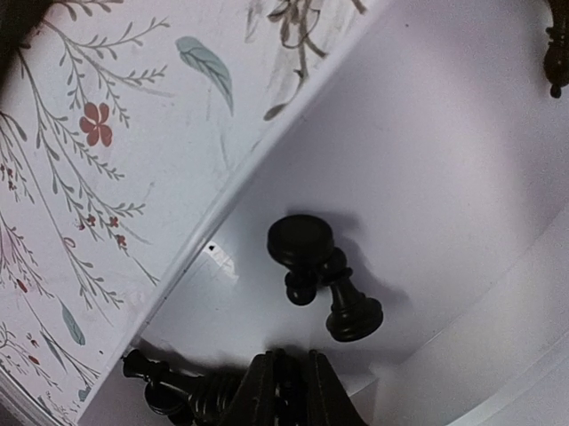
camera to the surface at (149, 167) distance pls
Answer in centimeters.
About 7.9 centimeters
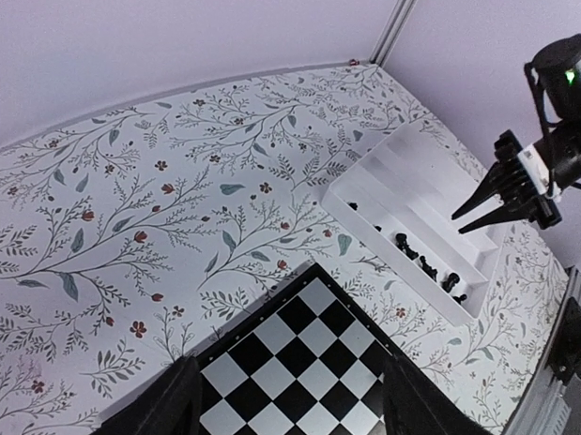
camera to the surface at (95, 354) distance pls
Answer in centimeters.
About 25.2 centimeters
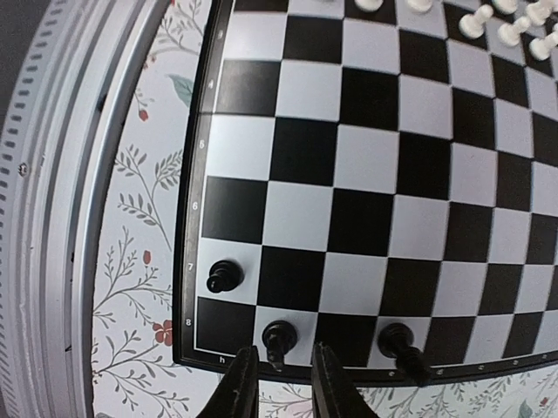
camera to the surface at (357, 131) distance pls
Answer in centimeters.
About 14.1 centimeters
